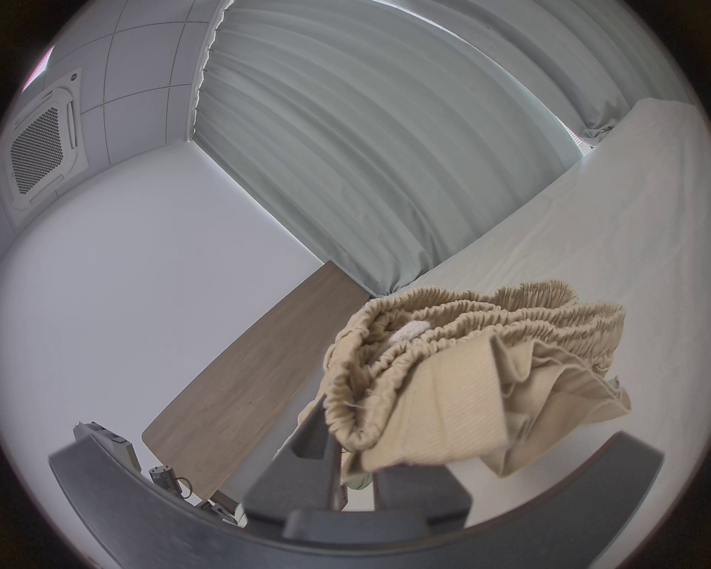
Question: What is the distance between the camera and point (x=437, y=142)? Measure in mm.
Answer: Depth: 679 millimeters.

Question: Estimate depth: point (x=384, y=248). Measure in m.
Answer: I'd say 1.136 meters.

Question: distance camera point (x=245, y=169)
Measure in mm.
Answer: About 1224 millimeters.

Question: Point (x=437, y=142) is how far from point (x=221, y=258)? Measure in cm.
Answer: approx 133.6 centimeters

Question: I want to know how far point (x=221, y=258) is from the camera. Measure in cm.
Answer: That's 105.1 centimeters.

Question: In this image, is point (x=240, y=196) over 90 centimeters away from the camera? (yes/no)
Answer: yes

